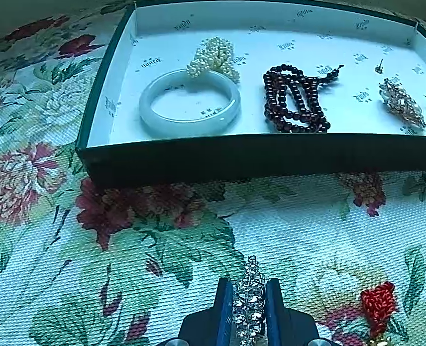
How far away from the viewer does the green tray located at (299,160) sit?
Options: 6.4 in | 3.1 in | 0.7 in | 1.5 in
6.4 in
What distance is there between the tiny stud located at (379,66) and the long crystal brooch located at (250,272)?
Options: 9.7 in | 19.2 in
9.7 in
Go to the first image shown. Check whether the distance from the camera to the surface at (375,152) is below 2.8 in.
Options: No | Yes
No
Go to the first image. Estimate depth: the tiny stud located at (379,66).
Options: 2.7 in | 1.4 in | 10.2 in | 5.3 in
10.2 in
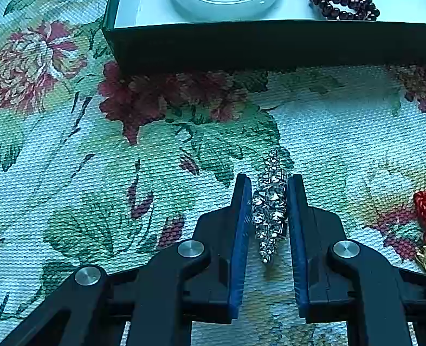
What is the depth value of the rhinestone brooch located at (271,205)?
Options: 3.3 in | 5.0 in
5.0 in
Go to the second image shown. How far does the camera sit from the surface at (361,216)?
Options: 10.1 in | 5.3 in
5.3 in
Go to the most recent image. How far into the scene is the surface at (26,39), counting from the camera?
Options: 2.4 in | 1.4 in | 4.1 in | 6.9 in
6.9 in
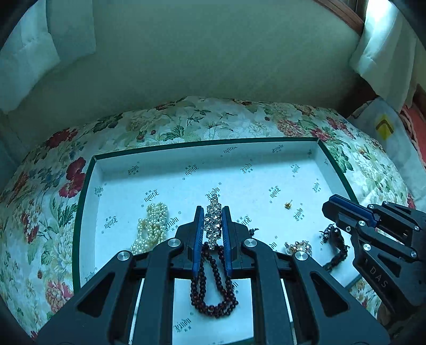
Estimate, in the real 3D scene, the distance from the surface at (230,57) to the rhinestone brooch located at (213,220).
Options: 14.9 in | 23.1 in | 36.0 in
14.9 in
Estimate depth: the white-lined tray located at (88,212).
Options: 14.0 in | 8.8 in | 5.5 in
5.5 in
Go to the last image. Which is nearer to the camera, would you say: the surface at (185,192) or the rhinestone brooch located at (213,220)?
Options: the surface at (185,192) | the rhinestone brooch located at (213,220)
the rhinestone brooch located at (213,220)
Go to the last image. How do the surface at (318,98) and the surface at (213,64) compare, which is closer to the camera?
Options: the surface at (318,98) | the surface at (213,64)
the surface at (213,64)
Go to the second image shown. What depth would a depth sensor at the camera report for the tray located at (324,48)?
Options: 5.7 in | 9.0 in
5.7 in
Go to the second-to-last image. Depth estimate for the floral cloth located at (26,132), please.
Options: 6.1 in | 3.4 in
6.1 in
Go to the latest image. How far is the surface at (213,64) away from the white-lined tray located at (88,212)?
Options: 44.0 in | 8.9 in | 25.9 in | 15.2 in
15.2 in
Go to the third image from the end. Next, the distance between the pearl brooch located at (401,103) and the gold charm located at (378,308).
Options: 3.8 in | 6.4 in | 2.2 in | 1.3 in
6.4 in
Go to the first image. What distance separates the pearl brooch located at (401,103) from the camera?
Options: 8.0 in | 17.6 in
8.0 in
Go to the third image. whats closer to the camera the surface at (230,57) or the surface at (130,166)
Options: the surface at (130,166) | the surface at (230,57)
the surface at (130,166)
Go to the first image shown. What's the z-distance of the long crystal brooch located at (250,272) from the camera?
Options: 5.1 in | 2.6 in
5.1 in
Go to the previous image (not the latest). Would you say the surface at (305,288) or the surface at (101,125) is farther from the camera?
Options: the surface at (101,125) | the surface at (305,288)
the surface at (101,125)
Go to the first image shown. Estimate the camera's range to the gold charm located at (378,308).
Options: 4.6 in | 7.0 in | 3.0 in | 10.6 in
4.6 in
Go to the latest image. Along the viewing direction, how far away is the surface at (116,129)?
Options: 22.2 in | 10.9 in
10.9 in
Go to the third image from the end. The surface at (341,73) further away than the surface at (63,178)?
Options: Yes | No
Yes
